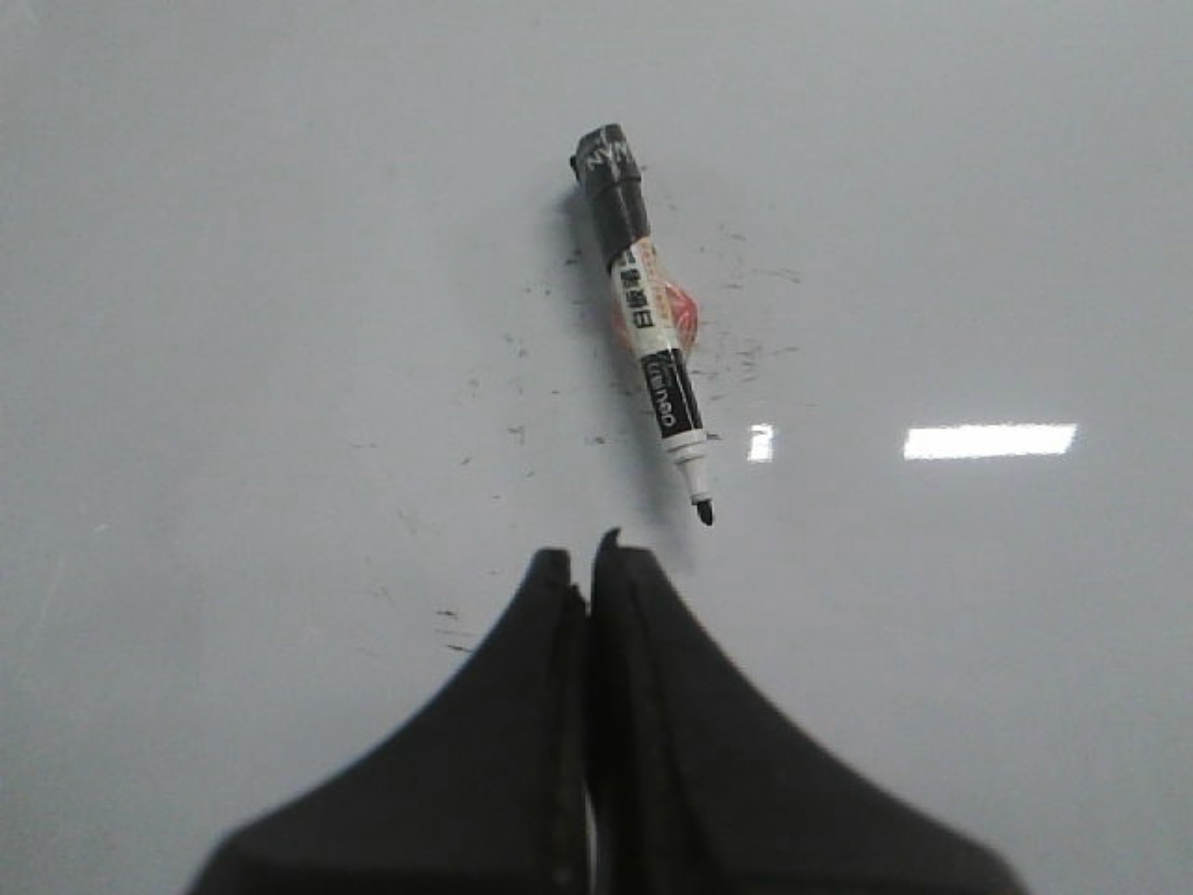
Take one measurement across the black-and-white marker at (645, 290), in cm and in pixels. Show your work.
Physical size ≈ 12.1 cm
Edges: (593, 132), (708, 481)
Apparent size = √((708 − 593)² + (481 − 132)²) = 367 px
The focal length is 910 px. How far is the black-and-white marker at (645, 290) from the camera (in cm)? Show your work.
Depth = focal length × physical size / apparent size = 910 × 12.1 / 367 = 30.0 cm
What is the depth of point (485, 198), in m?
0.340
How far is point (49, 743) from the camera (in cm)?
34.0
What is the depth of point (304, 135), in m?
0.348
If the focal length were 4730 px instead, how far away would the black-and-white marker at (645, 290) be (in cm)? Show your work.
Depth = focal length × physical size / apparent size = 4730 × 12.1 / 367 = 155.9 cm
